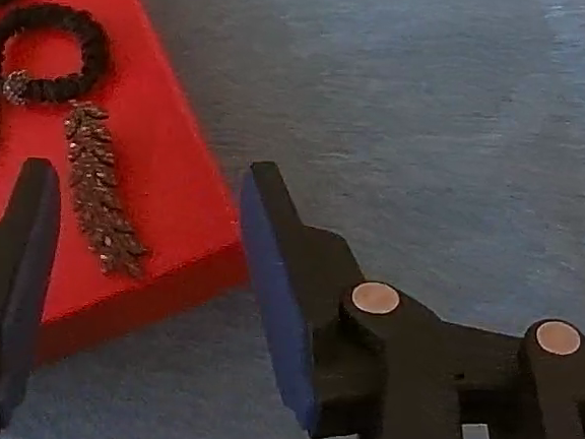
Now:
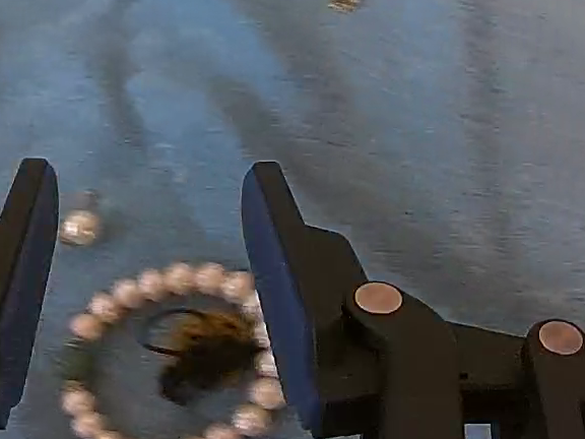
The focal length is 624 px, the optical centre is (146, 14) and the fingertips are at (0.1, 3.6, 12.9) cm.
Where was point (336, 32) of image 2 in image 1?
out of view
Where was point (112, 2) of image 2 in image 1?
[547, 119]
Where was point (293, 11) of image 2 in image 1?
out of view
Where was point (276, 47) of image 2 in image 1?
out of view
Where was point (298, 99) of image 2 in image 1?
out of view
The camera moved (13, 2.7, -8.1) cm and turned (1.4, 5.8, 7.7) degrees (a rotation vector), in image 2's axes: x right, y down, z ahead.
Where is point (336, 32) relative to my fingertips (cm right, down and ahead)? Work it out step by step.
Same point in image 1: out of view, so can't triangulate
Estimated depth ~ 21.1 cm
Right of the camera ~ 6.7 cm
Down from the camera ~ 0.6 cm
Offset = (right, down, depth) - fingertips = (6.7, 0.6, 21.1) - (0.1, 3.6, 12.9) = (6.6, -3.0, 8.2) cm
Between the fingers? no
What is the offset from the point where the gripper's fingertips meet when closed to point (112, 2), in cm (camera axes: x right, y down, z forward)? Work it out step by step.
Same point in image 1: (547, 119)
Lens distortion: too large to triangulate
Estimated depth ~ 26.0 cm
Right of the camera = (x - centre x) * depth / focal length = (112 - 146) * 26.0 / 624 = -1.4 cm
Down from the camera = (y - centre y) * depth / focal length = (2 - 14) * 26.0 / 624 = -0.5 cm
Offset = (right, down, depth) - fingertips = (-1.4, -0.5, 26.0) - (0.1, 3.6, 12.9) = (-1.5, -4.1, 13.1) cm
Between the fingers? no
